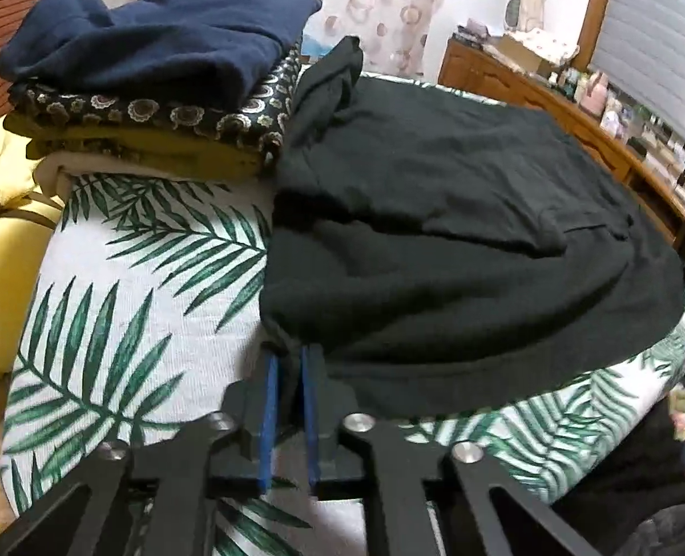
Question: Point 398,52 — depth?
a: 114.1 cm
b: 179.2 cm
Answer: b

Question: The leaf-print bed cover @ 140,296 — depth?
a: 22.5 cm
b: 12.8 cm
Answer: b

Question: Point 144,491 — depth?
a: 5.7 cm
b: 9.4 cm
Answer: a

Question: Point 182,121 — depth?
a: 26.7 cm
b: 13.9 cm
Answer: b

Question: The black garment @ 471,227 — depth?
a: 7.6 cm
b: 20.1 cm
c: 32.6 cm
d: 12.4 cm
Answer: b

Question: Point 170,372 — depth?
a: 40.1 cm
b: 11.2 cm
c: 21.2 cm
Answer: b

